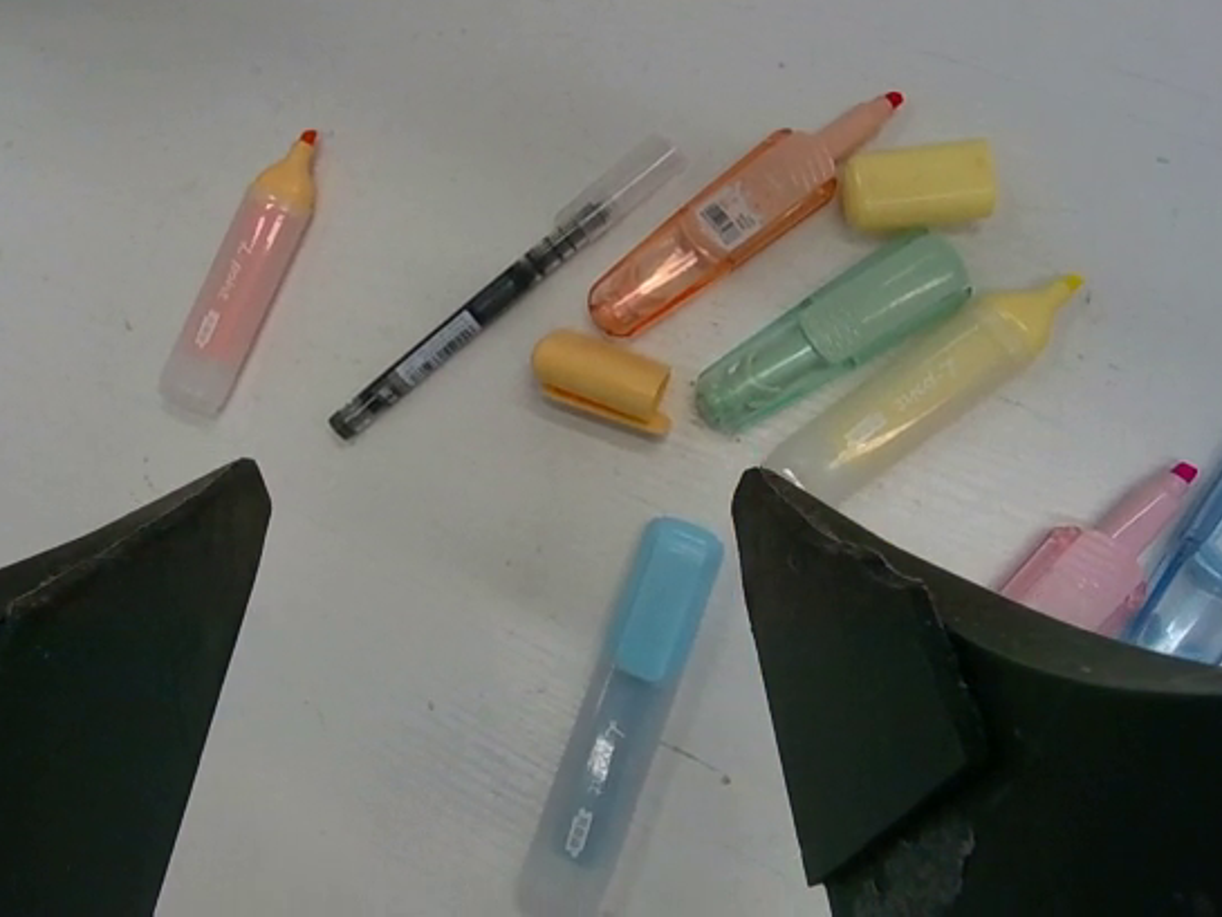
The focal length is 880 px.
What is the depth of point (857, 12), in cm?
28.3
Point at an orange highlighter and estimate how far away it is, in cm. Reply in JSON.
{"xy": [781, 182], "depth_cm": 26.5}
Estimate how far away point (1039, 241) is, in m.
0.261
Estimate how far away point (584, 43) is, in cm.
29.9
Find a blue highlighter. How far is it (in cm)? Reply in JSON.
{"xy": [660, 608], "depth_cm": 24.7}
